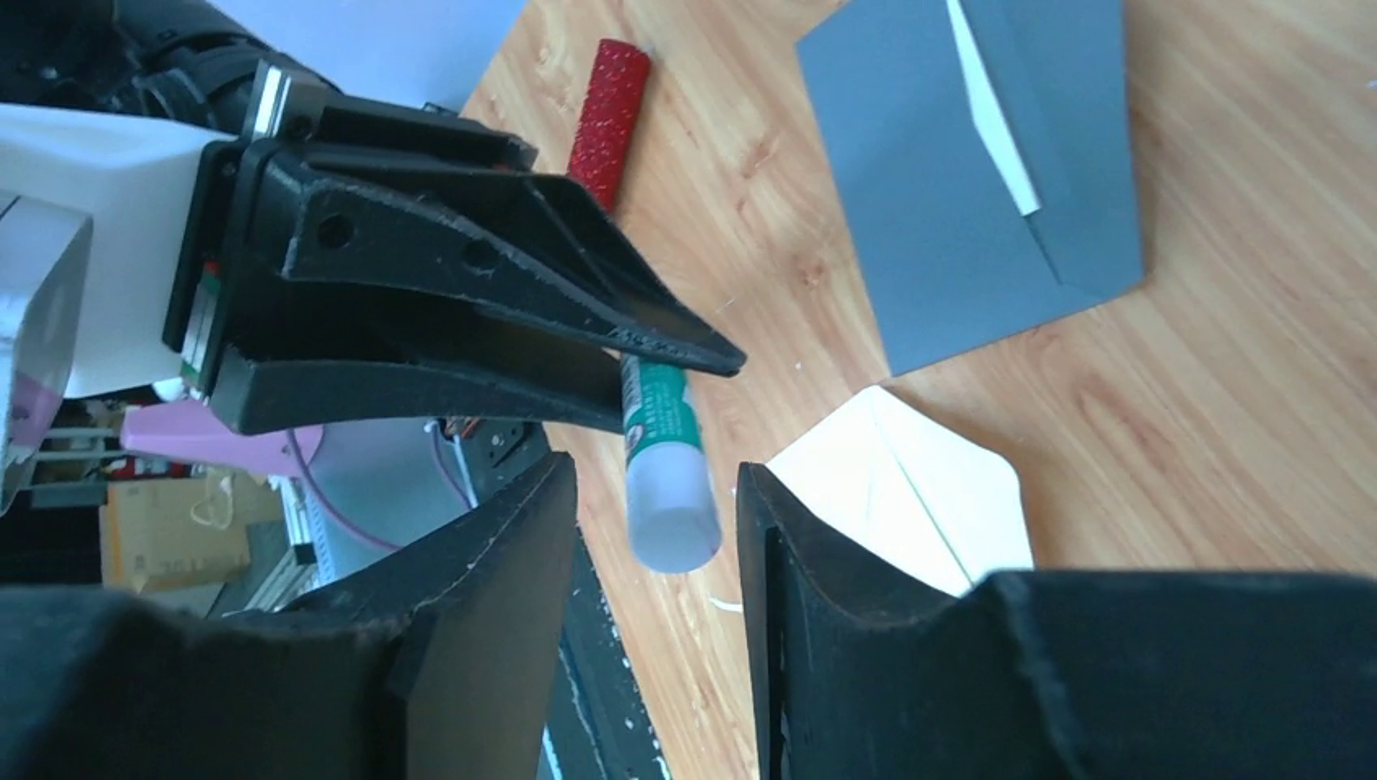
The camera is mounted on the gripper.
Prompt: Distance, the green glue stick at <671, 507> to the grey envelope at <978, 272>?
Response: 0.269 m

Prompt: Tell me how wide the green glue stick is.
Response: 0.018 m

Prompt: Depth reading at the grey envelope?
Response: 0.351 m

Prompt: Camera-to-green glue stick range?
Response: 0.145 m

